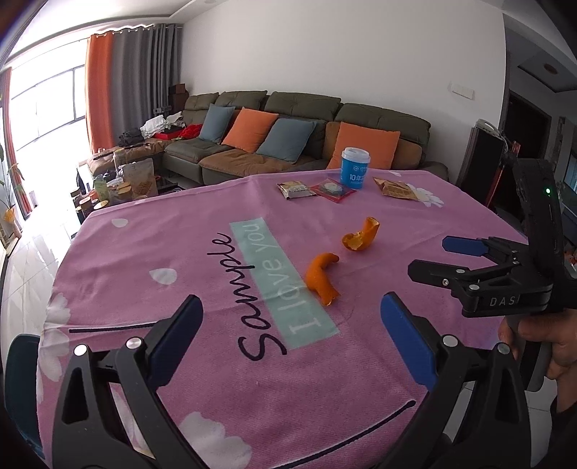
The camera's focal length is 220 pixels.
Query: How much distance separates the camera from the surface at [285, 201]? No need to be exact.
Result: 365 millimeters
Query: Could you estimate how far the surface at [296, 72] is from the camera? No need to be exact.
Result: 1703 millimeters
Query: What distance separates the surface at [223, 308] from the camera? No need to be exact.
Result: 189 millimeters
